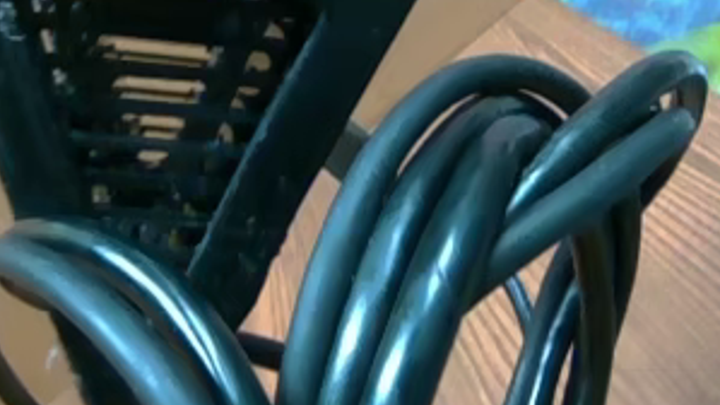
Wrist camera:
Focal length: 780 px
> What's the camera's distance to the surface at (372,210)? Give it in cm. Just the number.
8.3
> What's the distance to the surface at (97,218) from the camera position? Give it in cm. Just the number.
10.3
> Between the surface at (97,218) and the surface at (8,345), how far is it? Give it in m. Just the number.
0.881
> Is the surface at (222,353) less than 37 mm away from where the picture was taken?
no
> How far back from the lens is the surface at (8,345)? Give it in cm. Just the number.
88.6
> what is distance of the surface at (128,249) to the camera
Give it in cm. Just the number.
8.4
